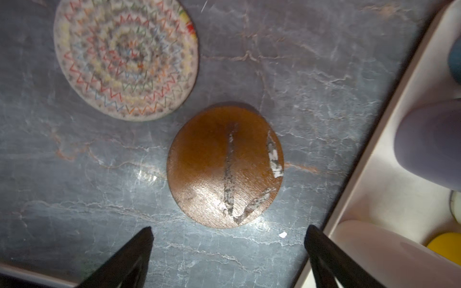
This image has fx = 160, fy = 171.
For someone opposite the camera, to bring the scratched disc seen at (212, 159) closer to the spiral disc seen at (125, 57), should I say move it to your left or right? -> right
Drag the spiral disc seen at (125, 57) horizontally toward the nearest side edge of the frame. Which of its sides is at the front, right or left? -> left
